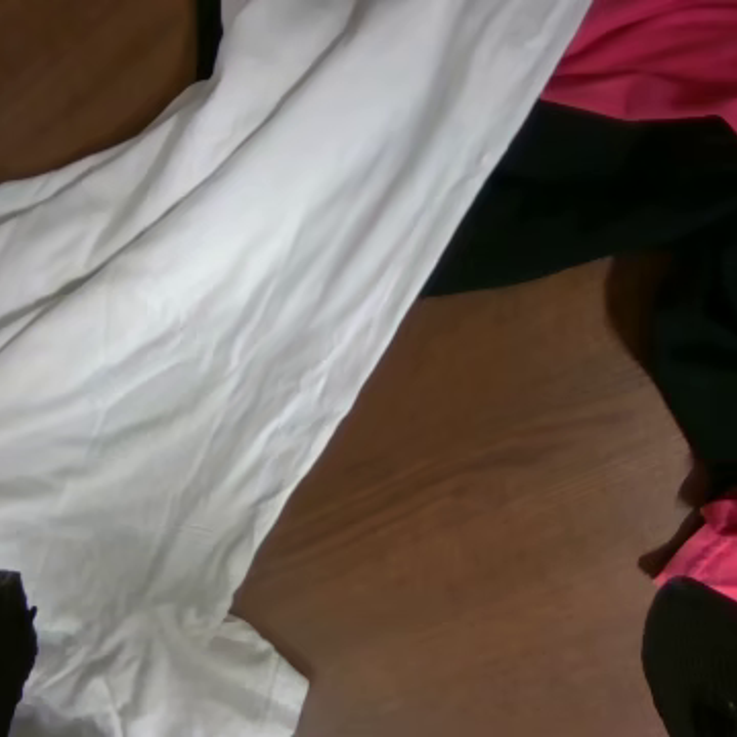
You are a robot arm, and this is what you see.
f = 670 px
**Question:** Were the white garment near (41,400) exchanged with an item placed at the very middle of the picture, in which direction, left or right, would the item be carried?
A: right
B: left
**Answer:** B

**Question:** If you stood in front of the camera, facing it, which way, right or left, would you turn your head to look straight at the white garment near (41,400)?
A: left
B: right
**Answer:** B

